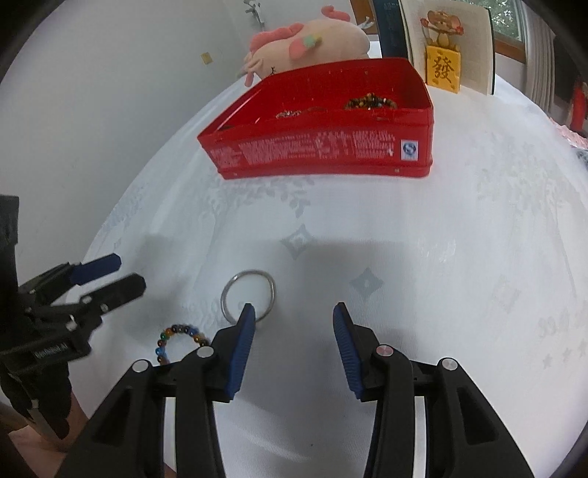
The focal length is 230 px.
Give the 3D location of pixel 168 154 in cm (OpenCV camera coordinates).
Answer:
(-29.6, -22.7, 44.1)

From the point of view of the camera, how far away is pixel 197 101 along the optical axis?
115.3 centimetres

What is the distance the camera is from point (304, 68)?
0.290m

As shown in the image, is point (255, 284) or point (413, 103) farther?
point (413, 103)

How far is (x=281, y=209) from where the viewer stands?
205 millimetres

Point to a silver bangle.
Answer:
(248, 294)

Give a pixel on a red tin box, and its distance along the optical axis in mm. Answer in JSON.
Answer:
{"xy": [323, 154], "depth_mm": 193}

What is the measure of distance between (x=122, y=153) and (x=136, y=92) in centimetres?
35.7

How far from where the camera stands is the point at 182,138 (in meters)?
0.473

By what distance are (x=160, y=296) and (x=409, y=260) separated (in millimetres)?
227

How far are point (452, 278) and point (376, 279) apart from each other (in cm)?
5.4

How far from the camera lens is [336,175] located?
207 millimetres

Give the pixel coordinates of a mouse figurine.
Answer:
(445,55)

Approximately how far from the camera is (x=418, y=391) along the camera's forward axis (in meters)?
0.063

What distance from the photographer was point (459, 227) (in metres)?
0.138

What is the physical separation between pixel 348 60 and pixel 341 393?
0.416 metres

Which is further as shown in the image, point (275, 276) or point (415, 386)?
point (275, 276)

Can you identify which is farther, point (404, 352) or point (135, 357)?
point (135, 357)

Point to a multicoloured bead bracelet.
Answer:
(180, 338)

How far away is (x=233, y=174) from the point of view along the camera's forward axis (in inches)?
10.09

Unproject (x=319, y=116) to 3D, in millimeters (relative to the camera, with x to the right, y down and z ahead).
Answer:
(21, -109, 159)
